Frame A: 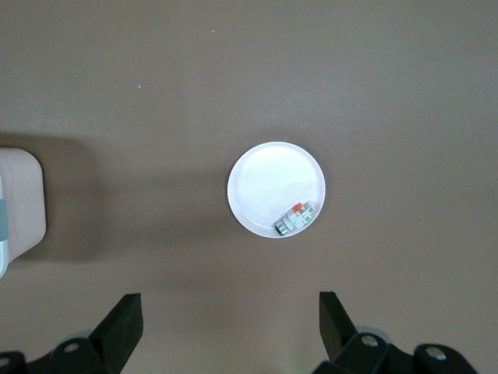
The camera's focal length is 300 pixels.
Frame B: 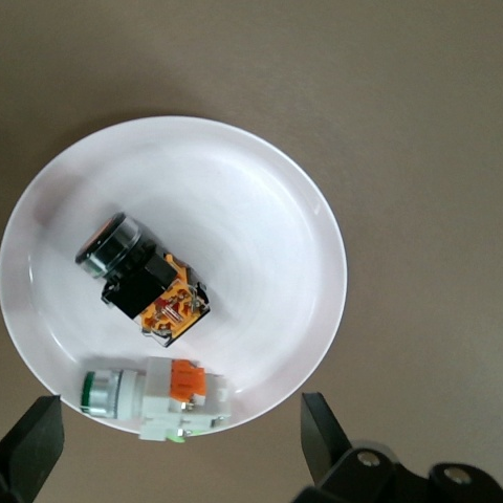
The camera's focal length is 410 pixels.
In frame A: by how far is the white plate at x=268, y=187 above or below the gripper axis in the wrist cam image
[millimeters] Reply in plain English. The TCP, moving up or down in the tool frame to center on the white plate at x=268, y=187, needs to go 13 mm up.
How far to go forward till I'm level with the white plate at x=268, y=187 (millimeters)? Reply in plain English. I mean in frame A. The forward offset of the white plate at x=268, y=187 from the gripper's fingertips along the tool axis is 419 mm.
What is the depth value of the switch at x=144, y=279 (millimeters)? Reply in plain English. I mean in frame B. The estimated depth of the switch at x=144, y=279 from the camera is 196 mm.
